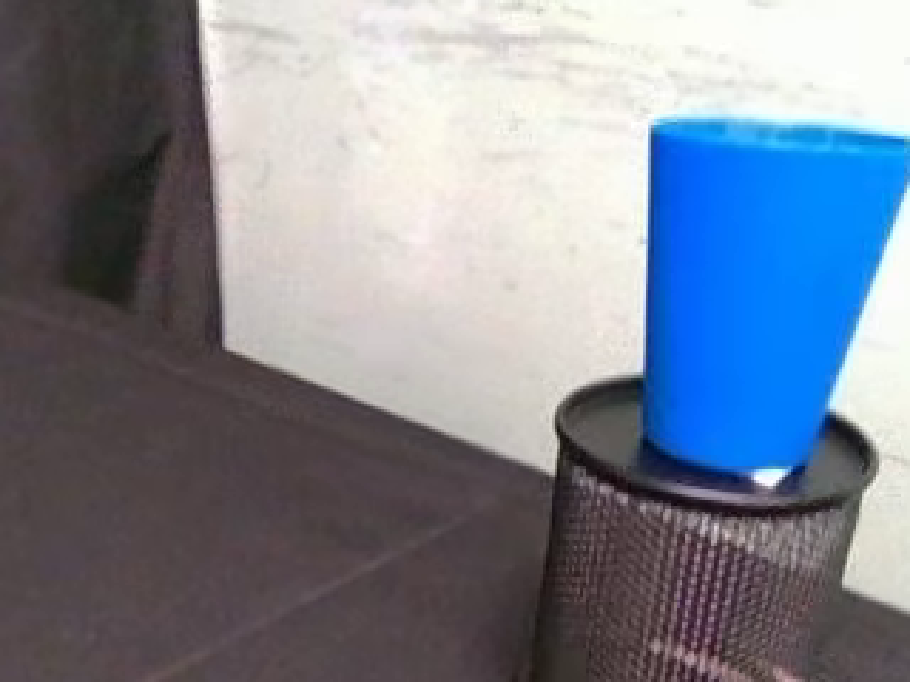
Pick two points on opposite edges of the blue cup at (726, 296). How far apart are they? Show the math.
Real size ≈ 4.9 cm
Opposite edges: (650, 293), (863, 304)
Size in pixels = √((863 - 650)² + (304 - 293)²) = 213 px
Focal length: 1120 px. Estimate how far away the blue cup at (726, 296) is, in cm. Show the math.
Distance from the camera = focal length · real size / size in pixels = 1120 · 4.9 / 213 = 25.8 cm
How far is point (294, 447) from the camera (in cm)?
53.0
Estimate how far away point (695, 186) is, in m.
0.261
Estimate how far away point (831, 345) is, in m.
0.271
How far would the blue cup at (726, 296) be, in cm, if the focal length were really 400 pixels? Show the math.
Distance from the camera = focal length · real size / size in pixels = 400 · 4.9 / 213 = 9.2 cm
